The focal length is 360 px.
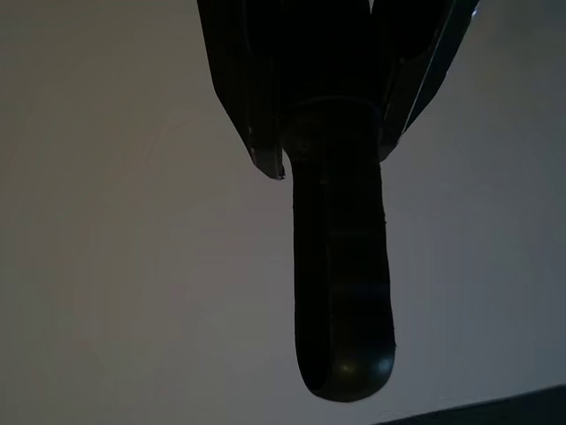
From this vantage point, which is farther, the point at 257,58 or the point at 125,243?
the point at 125,243

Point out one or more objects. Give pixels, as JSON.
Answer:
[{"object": "black grip", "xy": [342, 283]}]

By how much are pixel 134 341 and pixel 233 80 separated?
31.0cm

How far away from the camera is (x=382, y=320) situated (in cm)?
5.9

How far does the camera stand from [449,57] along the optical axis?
0.216ft

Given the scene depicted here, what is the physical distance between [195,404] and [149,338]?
0.069m

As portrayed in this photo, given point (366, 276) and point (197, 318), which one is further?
point (197, 318)

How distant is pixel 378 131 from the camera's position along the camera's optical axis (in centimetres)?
6.7

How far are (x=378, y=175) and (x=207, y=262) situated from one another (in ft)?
0.772

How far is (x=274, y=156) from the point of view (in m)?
0.082

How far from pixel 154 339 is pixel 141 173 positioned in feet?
0.470

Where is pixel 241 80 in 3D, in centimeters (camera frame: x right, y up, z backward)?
(-0.8, 2.3, -6.5)

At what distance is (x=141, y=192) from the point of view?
28.6cm

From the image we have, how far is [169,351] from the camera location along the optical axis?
306mm

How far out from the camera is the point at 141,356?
315 mm

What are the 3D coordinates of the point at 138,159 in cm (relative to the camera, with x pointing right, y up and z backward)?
(-11.4, 3.8, -28.1)

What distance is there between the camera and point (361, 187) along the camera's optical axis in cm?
6.2
